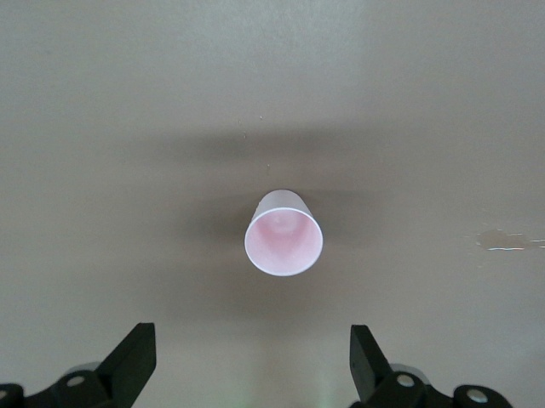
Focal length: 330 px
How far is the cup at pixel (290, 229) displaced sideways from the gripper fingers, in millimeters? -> 29 millimeters to the right
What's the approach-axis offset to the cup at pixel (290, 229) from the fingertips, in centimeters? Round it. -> 24 centimeters
